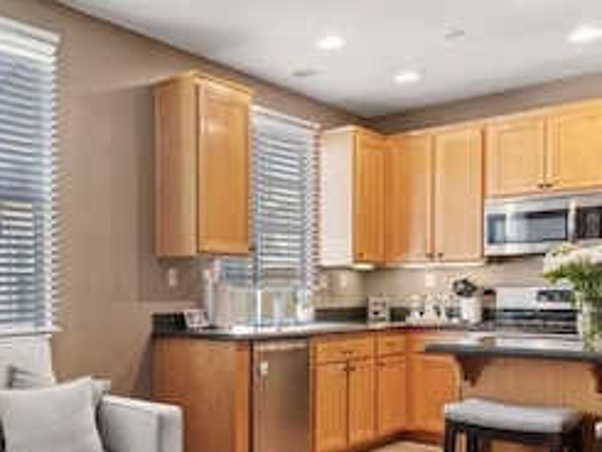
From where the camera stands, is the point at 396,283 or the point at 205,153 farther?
the point at 396,283

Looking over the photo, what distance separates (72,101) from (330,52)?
6.18ft

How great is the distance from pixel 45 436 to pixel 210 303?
2040 millimetres

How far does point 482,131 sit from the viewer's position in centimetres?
599

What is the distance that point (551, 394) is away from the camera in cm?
328

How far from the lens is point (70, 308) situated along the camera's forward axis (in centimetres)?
363

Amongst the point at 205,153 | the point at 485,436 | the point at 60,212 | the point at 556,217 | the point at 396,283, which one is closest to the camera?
the point at 485,436

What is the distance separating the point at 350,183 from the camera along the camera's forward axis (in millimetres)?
5943

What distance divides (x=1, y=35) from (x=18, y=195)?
790mm

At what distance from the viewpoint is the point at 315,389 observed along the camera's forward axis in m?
4.55

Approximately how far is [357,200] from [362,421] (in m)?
1.83

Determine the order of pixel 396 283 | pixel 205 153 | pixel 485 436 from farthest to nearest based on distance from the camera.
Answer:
pixel 396 283 > pixel 205 153 > pixel 485 436

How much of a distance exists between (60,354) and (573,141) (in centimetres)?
393

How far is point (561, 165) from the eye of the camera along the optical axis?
564 centimetres

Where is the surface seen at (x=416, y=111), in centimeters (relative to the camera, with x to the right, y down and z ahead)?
(90, -95, 662)

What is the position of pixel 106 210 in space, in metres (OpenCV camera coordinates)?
(-1.12, -0.09, 3.91)

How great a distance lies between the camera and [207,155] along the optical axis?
14.1 ft

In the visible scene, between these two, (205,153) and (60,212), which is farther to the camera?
(205,153)

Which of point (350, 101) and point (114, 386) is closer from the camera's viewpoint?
point (114, 386)

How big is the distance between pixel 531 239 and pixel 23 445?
4191mm

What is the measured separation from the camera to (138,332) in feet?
13.4

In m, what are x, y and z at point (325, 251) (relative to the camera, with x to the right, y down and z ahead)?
(0.15, 0.23, 6.02)

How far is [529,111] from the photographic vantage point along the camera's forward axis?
19.5 ft
